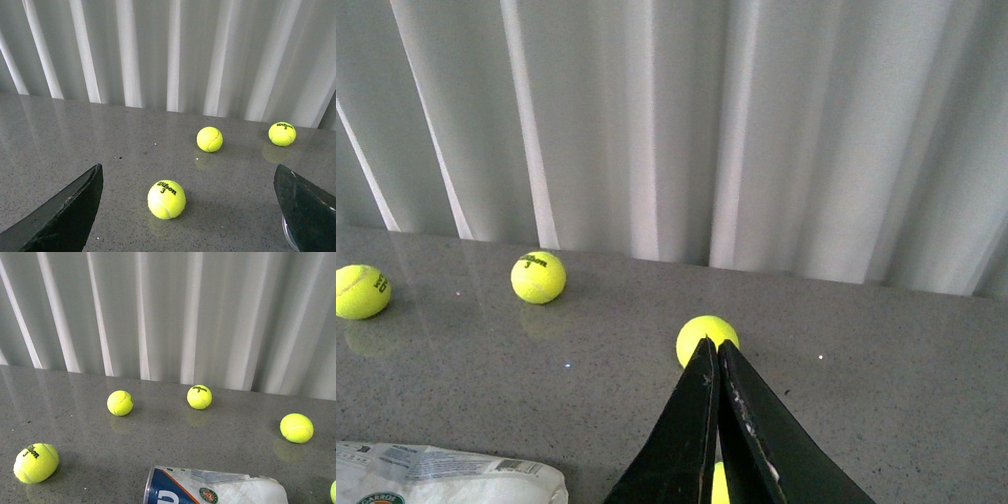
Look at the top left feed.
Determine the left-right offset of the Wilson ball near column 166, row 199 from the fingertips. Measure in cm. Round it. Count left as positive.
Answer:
1
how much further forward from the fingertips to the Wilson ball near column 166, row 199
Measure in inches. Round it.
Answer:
7
